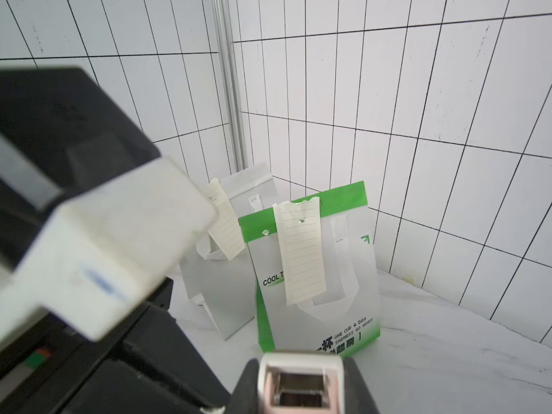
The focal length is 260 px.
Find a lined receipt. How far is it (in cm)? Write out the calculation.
Location: (297, 216)
Edges: (296, 203), (309, 297)
Size in pixels = √((309 - 296)² + (297 - 203)²) = 95 px
Actual size ≈ 12.6 cm
Distance = focal length × actual size / size in pixels = 260 × 12.6 / 95 = 34.5 cm
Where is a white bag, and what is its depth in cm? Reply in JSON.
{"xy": [330, 323], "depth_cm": 39.4}
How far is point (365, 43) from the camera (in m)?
0.47
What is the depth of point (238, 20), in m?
0.64
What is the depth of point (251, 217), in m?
0.33
